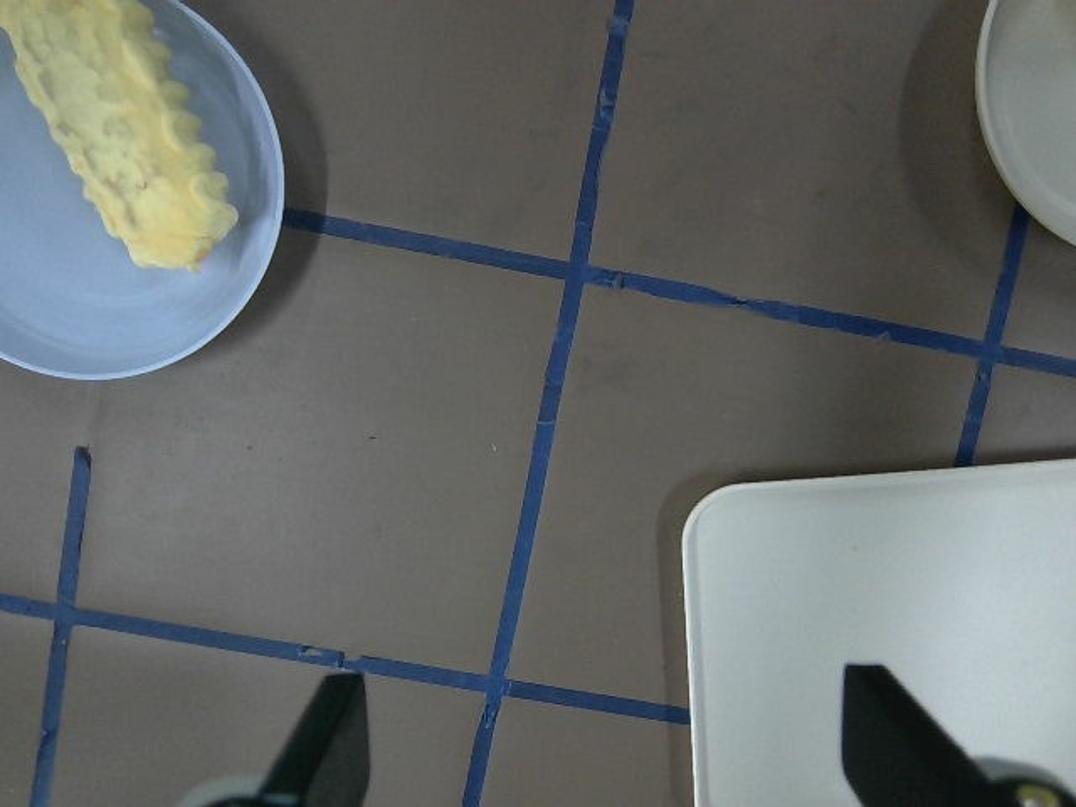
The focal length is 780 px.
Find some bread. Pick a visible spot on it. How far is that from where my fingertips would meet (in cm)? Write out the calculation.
Where the fingertips would meet: pixel (598, 685), depth ≈ 16.0 cm
Bread: pixel (126, 137), depth ≈ 36.1 cm
Forward = object depth - fingertip depth = 36.1 - 16.0 = 20.1 cm
Right of the fingertips ≈ -20.4 cm
Down from the fingertips ≈ -18.1 cm
Straight-line distance = sqrt(forward^2 + right^2 + down^2) = sqrt(20.1^2 + (-20.4)^2 + (-18.1)^2) = 33.9 cm
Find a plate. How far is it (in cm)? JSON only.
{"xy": [103, 293], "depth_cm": 41.5}
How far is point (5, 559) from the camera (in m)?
0.429
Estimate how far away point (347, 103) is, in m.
0.412
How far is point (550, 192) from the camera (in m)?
0.418
